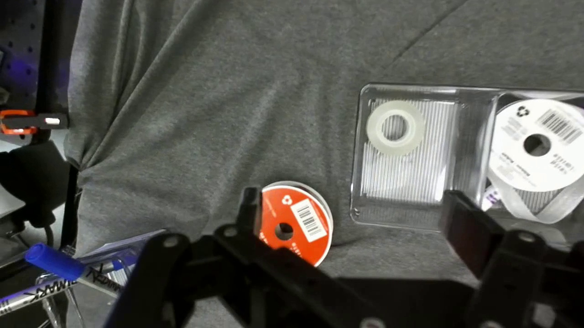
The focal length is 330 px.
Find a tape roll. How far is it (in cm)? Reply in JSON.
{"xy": [395, 148], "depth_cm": 34.7}
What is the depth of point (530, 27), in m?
0.315
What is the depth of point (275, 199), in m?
0.359
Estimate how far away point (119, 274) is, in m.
0.376
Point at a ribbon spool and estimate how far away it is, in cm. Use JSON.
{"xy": [525, 168], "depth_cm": 32.3}
